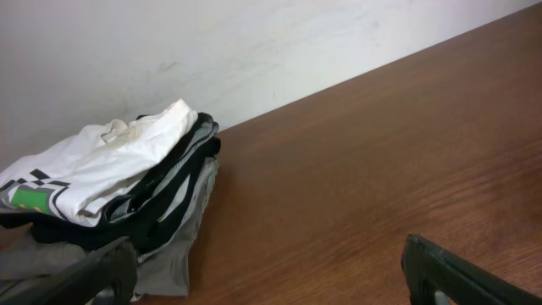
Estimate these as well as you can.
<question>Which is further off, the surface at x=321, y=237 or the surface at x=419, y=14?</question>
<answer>the surface at x=419, y=14</answer>
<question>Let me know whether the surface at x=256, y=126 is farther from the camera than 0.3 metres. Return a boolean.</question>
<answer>true</answer>
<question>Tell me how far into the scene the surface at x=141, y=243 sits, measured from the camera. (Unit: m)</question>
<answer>0.284 metres</answer>
